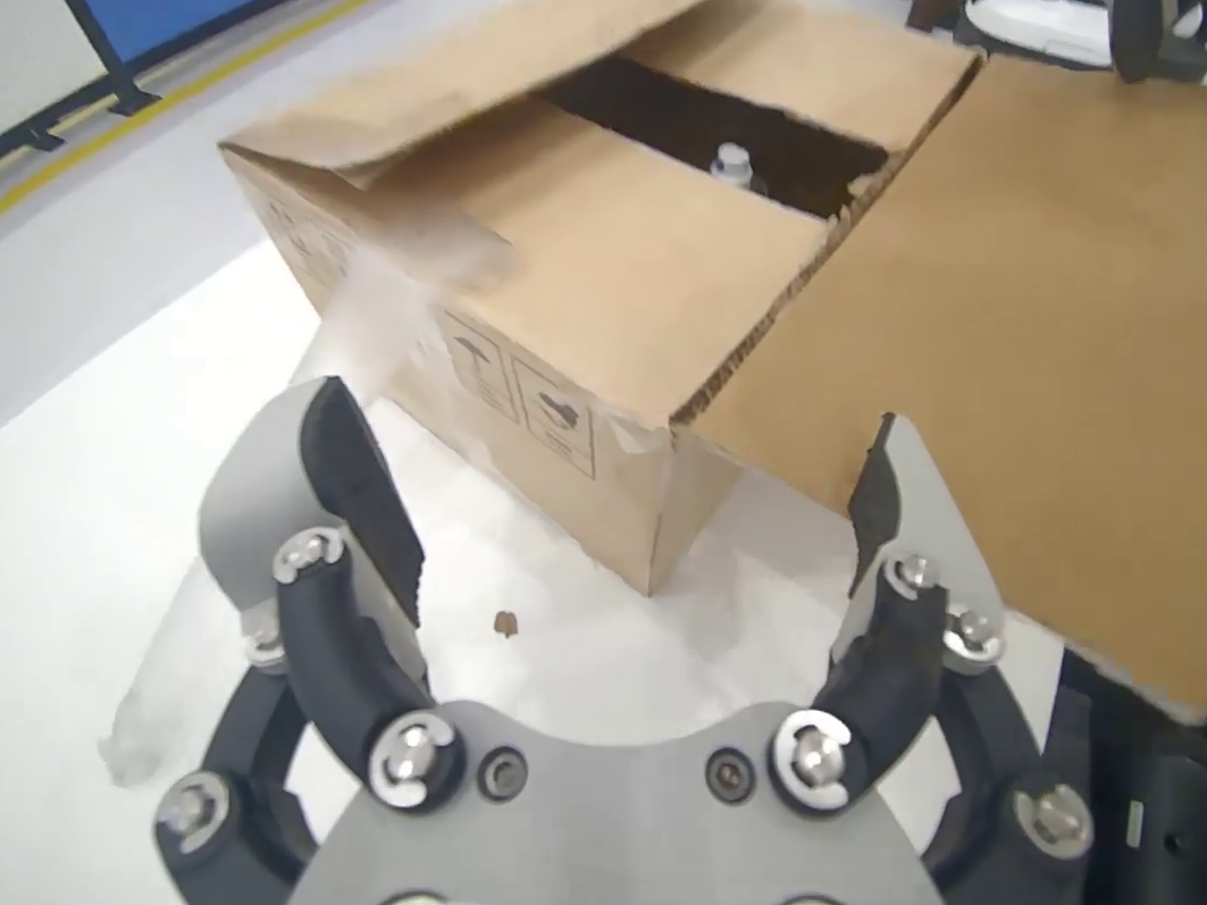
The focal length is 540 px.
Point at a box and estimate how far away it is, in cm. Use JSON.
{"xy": [1016, 257], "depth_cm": 18.6}
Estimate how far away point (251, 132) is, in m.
0.221
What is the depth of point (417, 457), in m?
0.316
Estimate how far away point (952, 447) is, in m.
0.145
